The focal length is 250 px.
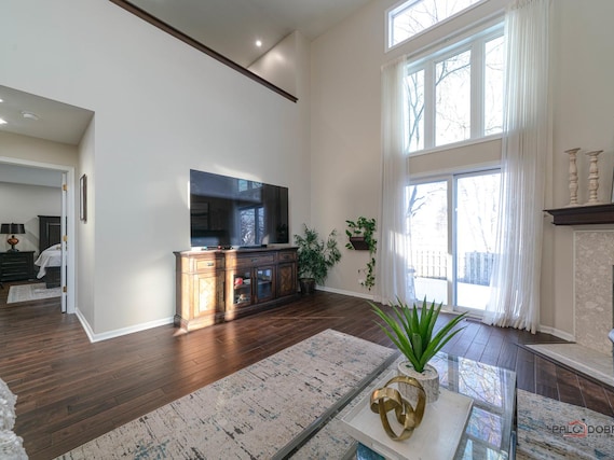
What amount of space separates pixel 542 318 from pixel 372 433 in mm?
3061

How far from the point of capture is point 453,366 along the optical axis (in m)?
1.58

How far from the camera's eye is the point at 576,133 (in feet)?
8.66

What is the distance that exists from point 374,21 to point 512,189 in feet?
11.8

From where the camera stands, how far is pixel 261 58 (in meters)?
5.77

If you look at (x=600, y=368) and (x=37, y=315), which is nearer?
(x=600, y=368)

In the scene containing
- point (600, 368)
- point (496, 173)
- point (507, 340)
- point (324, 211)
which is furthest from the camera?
point (324, 211)

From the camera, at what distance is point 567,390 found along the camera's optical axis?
1796mm

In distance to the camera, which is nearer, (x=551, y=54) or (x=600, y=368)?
(x=600, y=368)

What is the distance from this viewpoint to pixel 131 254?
2.91 m

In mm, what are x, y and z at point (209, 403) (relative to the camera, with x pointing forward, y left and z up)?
(1699, 642, -1154)

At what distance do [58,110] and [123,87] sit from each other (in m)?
0.66

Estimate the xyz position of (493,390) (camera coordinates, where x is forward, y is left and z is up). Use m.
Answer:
(1.34, -1.00, -0.86)

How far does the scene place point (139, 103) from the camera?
9.80ft

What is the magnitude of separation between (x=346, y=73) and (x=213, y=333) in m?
4.78

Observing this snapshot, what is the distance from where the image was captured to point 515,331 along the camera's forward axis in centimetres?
288

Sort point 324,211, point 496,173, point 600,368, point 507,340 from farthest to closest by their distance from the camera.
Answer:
point 324,211
point 496,173
point 507,340
point 600,368

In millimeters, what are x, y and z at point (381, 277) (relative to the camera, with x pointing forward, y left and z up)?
(4028, -1193, -756)

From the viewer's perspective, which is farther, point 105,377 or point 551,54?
point 551,54

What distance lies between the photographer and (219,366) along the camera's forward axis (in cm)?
218

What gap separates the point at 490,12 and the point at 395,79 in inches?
50.2

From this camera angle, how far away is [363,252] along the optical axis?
4437 millimetres

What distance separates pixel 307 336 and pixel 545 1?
4551 millimetres
